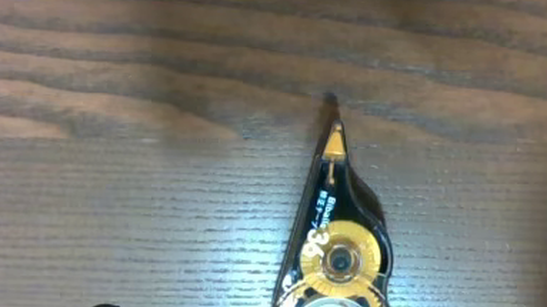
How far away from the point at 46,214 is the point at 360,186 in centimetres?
11.5

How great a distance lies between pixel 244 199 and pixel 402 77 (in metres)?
0.072

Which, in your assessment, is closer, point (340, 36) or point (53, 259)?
point (340, 36)

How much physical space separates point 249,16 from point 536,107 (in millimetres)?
108

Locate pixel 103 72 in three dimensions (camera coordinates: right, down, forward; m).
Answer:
(-0.057, -0.028, 0.170)

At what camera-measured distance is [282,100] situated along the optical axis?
16.6 cm

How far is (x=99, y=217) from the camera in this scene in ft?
0.587

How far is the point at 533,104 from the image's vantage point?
15.9 cm

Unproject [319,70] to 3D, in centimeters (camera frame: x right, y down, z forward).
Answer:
(1.7, -2.9, 16.3)

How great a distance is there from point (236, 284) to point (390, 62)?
10.1cm

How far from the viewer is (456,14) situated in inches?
6.14

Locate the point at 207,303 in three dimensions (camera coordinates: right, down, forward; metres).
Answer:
(-0.025, 0.058, 0.182)

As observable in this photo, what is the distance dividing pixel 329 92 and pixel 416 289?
3.29 inches

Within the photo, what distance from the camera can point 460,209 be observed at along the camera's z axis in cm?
16.7

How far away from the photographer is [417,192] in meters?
0.168

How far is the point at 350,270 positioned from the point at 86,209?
9.8cm

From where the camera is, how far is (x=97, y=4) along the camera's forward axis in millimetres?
166

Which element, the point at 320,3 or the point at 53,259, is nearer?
the point at 320,3

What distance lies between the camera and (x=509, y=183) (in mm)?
164

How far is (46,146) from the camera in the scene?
17.6 cm
